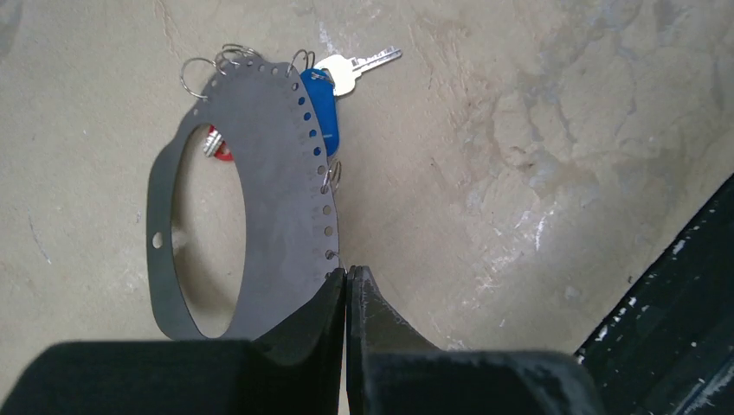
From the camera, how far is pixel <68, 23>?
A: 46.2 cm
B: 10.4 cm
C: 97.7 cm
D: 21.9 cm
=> D
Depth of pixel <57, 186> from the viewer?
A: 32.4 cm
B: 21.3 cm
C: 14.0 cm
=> B
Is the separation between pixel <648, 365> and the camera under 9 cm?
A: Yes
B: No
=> B
